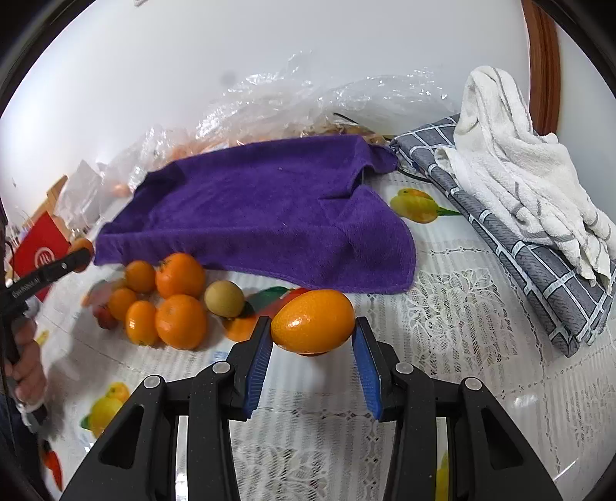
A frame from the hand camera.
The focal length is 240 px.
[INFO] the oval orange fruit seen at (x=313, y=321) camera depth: 10.0cm
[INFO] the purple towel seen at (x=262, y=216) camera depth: 23.3cm
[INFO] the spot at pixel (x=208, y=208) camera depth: 26.4cm
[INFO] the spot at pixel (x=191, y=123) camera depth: 40.0cm
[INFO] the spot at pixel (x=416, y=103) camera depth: 24.9cm
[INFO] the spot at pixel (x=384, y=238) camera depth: 15.0cm
